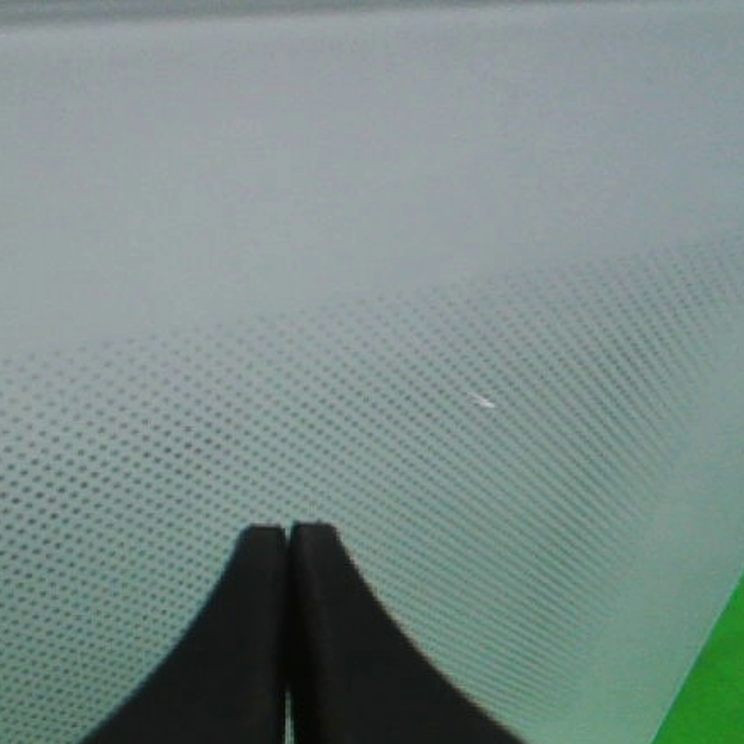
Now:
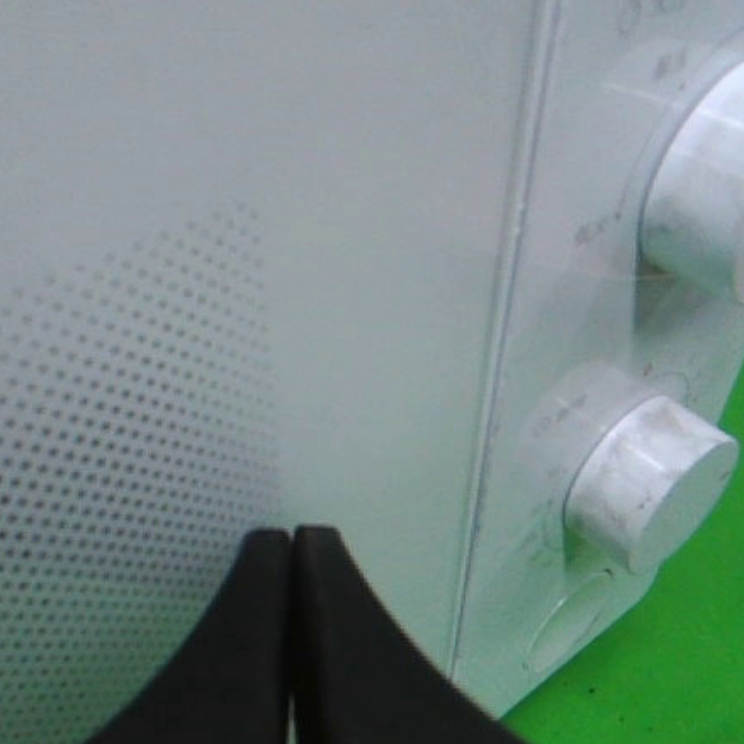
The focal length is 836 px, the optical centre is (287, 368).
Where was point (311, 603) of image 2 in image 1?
on the gripper
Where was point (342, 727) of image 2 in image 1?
on the gripper
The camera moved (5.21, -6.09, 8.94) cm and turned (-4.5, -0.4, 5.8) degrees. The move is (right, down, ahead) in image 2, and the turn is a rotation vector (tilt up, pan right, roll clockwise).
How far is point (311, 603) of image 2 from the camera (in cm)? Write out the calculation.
Same point in image 1: it moves with the camera, so can't triangulate
Depth by eye ≈ 9.4 cm
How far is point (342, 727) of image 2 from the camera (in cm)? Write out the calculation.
Same point in image 1: it moves with the camera, so can't triangulate
Depth by eye ≈ 7.0 cm
